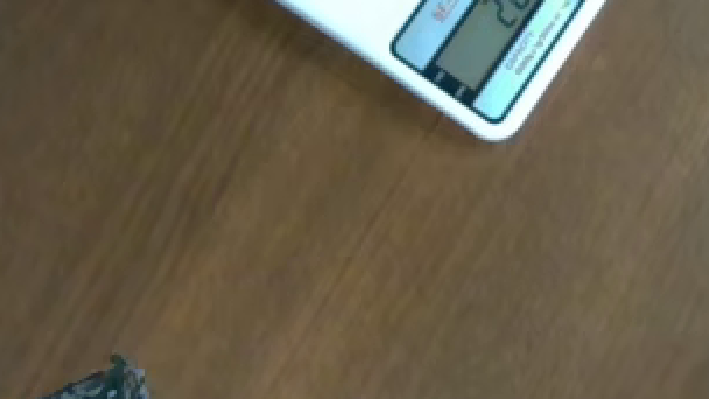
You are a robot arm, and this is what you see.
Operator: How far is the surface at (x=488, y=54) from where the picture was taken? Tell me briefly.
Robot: Estimated at 308 millimetres.
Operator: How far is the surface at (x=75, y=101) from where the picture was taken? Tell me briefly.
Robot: Estimated at 354 millimetres.
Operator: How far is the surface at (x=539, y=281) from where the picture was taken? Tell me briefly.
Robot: Estimated at 311 millimetres.
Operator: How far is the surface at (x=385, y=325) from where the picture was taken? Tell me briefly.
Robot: Estimated at 320 millimetres.
